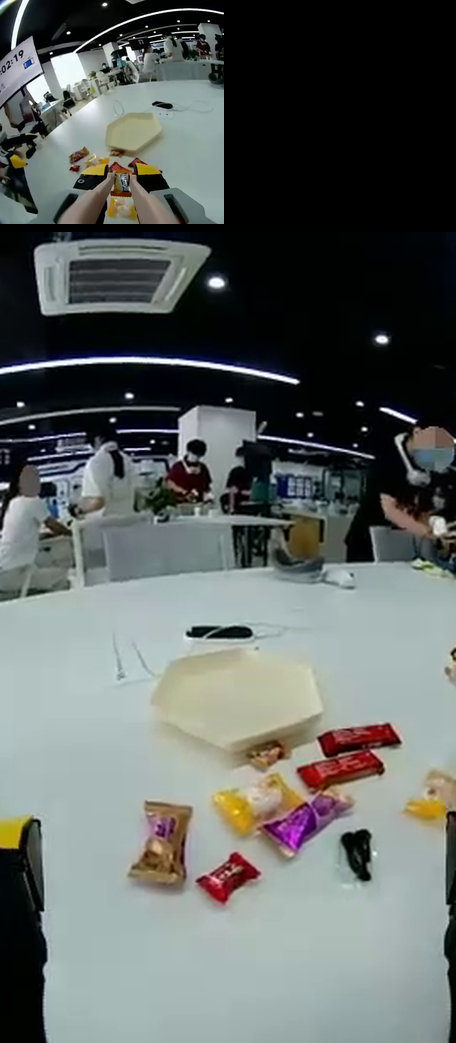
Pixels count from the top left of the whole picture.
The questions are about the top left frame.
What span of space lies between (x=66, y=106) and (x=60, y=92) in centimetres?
289.0

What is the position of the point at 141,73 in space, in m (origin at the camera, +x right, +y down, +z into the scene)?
(0.624, -0.838, 2.081)

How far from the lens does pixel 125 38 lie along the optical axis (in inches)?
204.49

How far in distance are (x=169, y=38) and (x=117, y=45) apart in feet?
17.71

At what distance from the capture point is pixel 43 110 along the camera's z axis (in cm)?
201.1

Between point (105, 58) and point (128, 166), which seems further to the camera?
point (105, 58)

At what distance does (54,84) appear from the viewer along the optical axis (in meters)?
4.42

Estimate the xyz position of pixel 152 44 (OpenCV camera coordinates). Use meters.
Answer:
(2.467, -4.335, 5.227)

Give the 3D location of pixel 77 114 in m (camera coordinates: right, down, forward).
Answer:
(-0.274, 0.018, 0.810)

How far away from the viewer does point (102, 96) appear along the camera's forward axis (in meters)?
1.02

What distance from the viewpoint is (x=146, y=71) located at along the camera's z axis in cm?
211.9

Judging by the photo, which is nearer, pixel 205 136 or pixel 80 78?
pixel 205 136

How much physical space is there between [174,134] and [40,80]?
526.7cm

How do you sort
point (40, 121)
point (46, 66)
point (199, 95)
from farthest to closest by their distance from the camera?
point (46, 66), point (40, 121), point (199, 95)

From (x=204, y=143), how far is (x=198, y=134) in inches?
1.81

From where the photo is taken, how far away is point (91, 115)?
0.69 meters

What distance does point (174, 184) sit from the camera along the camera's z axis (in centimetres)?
16.3

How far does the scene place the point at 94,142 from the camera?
1.381ft

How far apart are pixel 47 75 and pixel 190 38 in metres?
7.72

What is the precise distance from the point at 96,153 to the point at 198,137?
36.0 cm

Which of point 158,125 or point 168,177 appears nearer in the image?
point 168,177

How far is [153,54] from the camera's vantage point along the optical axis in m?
1.97

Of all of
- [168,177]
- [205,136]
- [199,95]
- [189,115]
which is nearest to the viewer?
[168,177]
